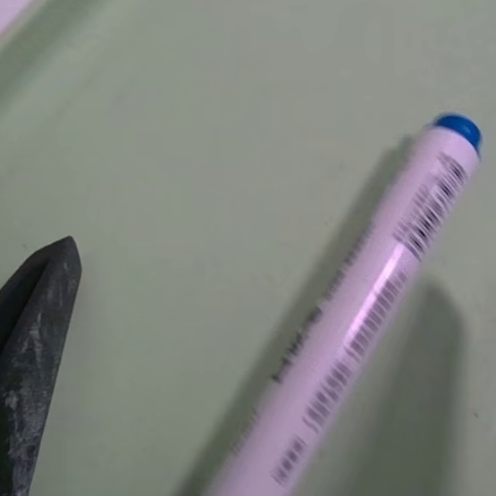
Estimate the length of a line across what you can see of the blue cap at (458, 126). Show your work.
Physical size ≈ 1.2 cm
Endpoints: (440, 115), (480, 141)
Apparent size = √((480 − 440)² + (141 − 115)²) = 48 px
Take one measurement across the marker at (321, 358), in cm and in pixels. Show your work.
Physical size ≈ 1.5 cm
Endpoints: (294, 342), (355, 379)
Apparent size = √((355 − 294)² + (379 − 342)²) = 71 px
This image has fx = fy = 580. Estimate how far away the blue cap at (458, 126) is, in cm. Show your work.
Depth = focal length × physical size ÷ apparent size = 580 × 1.2 ÷ 48 = 14.5 cm
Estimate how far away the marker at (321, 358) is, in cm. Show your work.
Depth = focal length × physical size ÷ apparent size = 580 × 1.5 ÷ 71 = 12.3 cm
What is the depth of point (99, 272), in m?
0.136
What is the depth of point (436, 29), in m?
0.163
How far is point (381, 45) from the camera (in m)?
0.160
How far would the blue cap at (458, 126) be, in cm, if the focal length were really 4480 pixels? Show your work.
Depth = focal length × physical size ÷ apparent size = 4480 × 1.2 ÷ 48 = 112.0 cm
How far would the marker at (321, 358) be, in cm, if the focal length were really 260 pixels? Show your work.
Depth = focal length × physical size ÷ apparent size = 260 × 1.5 ÷ 71 = 5.5 cm
